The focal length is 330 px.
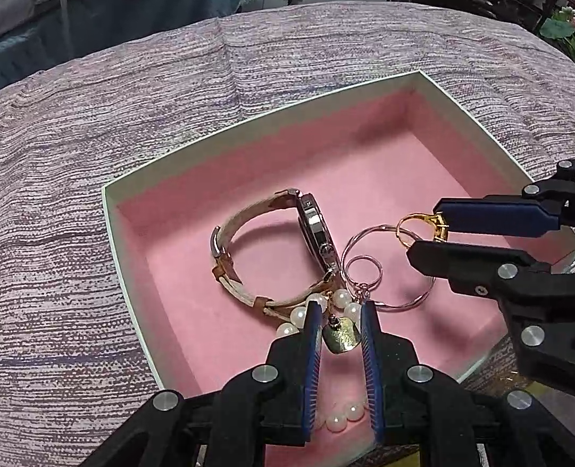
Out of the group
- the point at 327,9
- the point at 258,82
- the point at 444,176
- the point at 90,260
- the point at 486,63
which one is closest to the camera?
the point at 90,260

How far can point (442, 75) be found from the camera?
0.801 feet

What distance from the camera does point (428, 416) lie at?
5.9cm

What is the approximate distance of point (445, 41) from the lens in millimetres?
283

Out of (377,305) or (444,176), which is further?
(444,176)

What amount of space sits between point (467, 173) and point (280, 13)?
27.3 cm

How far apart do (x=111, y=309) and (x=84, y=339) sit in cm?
2.4

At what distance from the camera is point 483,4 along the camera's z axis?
21.47 inches

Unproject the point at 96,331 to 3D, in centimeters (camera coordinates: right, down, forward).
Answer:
(-10.4, 5.2, 14.9)

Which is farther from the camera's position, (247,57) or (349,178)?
(247,57)

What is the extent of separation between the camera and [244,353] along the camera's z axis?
0.150m

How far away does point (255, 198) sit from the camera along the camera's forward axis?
188 mm

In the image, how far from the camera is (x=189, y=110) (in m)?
0.223

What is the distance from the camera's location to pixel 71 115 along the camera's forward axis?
0.220 m

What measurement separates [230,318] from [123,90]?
22.0 cm

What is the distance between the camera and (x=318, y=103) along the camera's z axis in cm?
16.6

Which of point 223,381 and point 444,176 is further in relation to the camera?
point 444,176

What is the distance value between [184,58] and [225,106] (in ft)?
0.310

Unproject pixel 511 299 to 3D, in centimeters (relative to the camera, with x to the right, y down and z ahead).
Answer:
(6.9, 2.1, 8.3)

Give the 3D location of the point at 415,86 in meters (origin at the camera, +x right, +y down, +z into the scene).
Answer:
(0.081, -0.096, 0.185)

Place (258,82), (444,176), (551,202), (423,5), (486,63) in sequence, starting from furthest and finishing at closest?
(423,5) > (486,63) > (258,82) > (444,176) > (551,202)

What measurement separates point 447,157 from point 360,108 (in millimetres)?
67

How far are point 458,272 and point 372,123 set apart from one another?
0.127m
